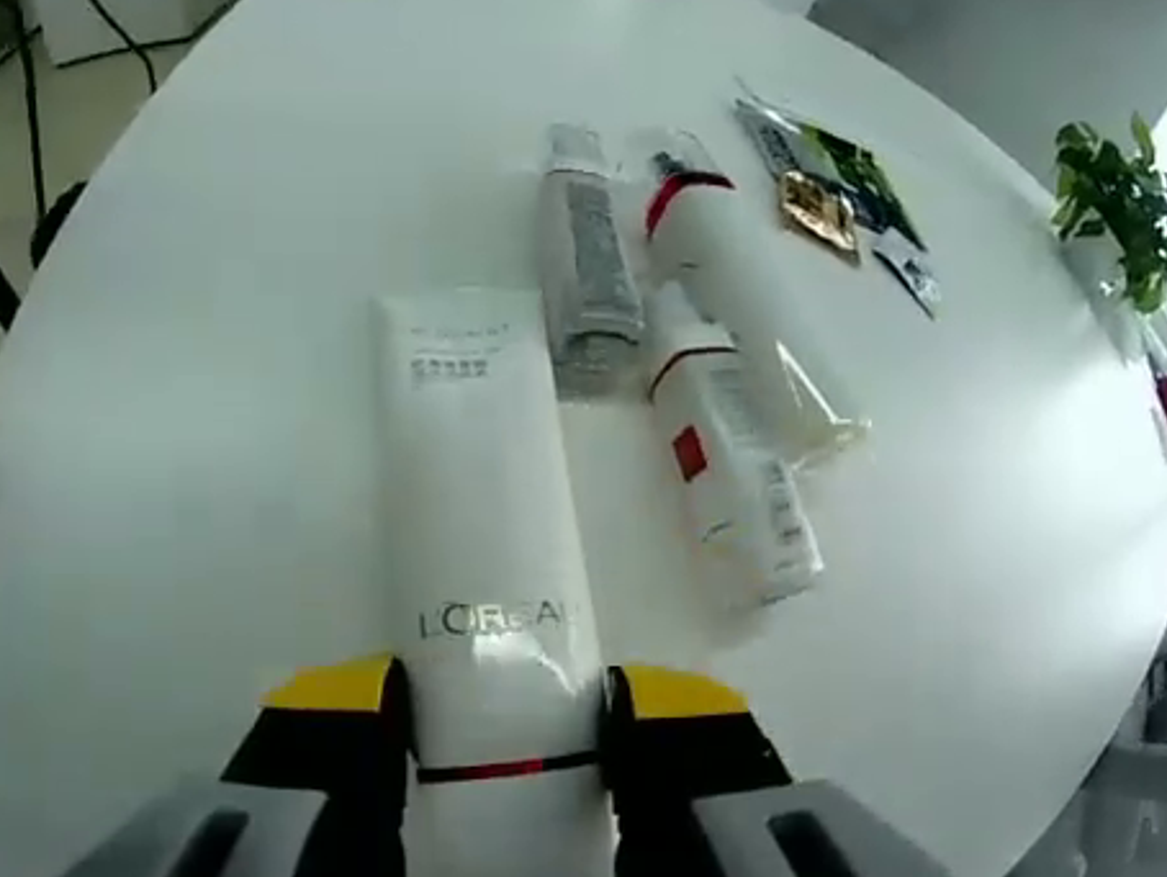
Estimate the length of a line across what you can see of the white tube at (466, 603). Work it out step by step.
Physical size ≈ 4.6 cm
Edge pixels: (391, 609), (589, 594)
Size in the image = √((589 - 391)² + (609 - 594)²) = 199 px
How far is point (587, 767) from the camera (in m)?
0.094
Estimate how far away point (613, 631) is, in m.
0.148
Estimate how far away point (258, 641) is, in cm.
12.9
